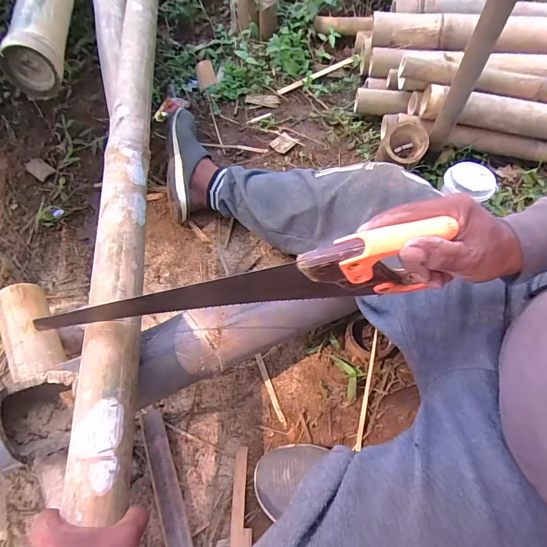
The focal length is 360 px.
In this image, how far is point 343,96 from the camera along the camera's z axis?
36.76 inches

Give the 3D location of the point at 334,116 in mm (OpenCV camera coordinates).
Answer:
(147, -380, 868)

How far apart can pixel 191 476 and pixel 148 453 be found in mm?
74

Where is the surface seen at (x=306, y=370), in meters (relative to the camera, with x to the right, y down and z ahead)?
(0.056, 0.164, 0.614)

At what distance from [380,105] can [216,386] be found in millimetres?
729

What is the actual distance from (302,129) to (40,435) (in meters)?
0.799

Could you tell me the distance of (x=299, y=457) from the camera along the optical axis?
0.515m

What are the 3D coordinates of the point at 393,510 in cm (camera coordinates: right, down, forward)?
(6.5, 12.8, 19.5)

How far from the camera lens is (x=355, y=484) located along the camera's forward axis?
8.43 inches

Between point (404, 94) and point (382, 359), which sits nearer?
point (382, 359)

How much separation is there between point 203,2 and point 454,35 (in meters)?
0.719

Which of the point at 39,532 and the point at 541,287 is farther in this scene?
the point at 541,287

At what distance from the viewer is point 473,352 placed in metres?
0.365

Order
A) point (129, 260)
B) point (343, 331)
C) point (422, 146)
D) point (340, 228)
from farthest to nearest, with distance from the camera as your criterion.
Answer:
point (422, 146) → point (343, 331) → point (340, 228) → point (129, 260)

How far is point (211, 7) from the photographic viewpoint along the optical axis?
1.070 metres

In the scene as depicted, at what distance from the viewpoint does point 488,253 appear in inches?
12.12

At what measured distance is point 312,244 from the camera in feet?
2.038

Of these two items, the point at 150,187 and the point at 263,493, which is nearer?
the point at 263,493

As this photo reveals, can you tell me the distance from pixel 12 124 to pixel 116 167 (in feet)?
2.243

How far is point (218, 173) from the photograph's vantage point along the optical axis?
0.718 meters

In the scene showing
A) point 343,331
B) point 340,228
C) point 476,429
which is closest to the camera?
point 476,429

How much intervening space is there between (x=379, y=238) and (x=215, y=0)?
44.07 inches

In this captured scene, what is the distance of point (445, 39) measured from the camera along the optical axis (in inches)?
32.54
